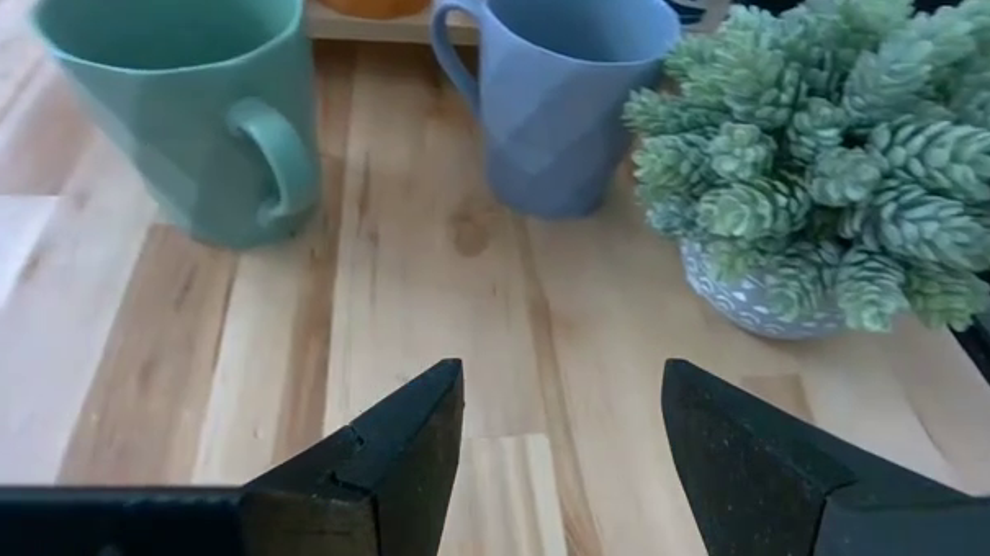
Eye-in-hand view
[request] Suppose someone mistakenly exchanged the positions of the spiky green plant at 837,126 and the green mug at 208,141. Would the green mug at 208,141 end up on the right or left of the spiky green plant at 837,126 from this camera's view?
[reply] Right
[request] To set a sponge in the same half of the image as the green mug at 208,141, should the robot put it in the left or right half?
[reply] Left
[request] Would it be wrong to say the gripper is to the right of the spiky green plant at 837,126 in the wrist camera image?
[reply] Yes
